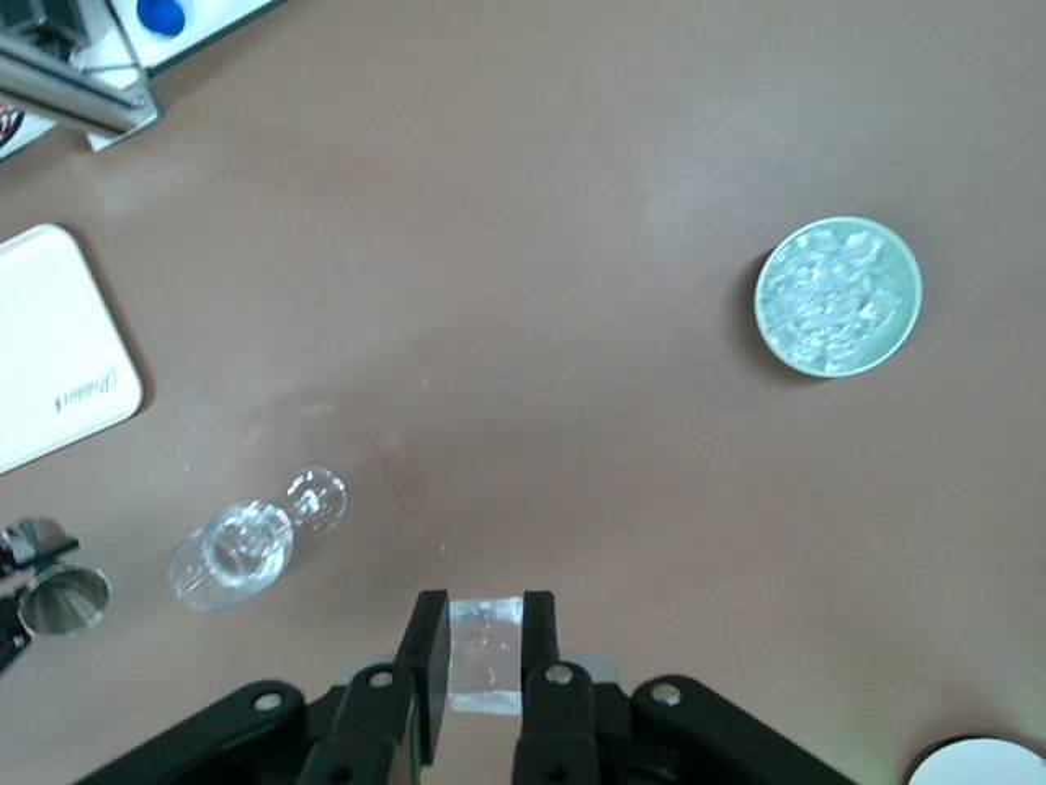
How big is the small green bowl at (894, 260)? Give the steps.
True size ≈ 13.4 cm
Opposite edges: (755, 296), (920, 296)
Size in the image = 920 - 755 = 165 px
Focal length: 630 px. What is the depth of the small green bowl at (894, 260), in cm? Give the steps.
Distance from the camera = focal length · true size / size in the image = 630 · 13.4 / 165 = 51.2 cm
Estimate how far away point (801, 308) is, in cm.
56.0
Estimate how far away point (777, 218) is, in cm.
58.1
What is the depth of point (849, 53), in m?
0.552
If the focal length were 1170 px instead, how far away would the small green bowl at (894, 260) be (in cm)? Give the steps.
Distance from the camera = focal length · true size / size in the image = 1170 · 13.4 / 165 = 95.0 cm
